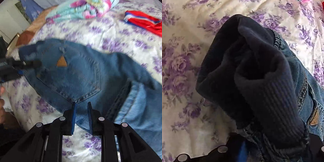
Operator: Which of the point at (187, 70) and the point at (322, 10) is at the greater distance from the camera? Use a full sentence.
Robot: In this photo, of the point at (187, 70) and the point at (322, 10), the more distant one is the point at (322, 10).
Operator: For this image, determine the depth of the point at (213, 35). A rough figure will do. Use a full sentence.
Robot: From where the picture was taken, the point at (213, 35) is about 17 cm away.
Operator: Order the point at (268, 12) and the point at (190, 70) by distance to the camera: which is closest? Use a full sentence.
Robot: Of the point at (190, 70) and the point at (268, 12), the one nearer the lens is the point at (190, 70).
Operator: What's the camera's distance to the point at (256, 99)? A rough figure will do. Use a full sentence.
Robot: From the look of it, the point at (256, 99) is 7 cm from the camera.
Operator: Range to the point at (175, 82)? A rough figure will do. Tell me briefly.
Robot: The depth at the point at (175, 82) is 14 cm.
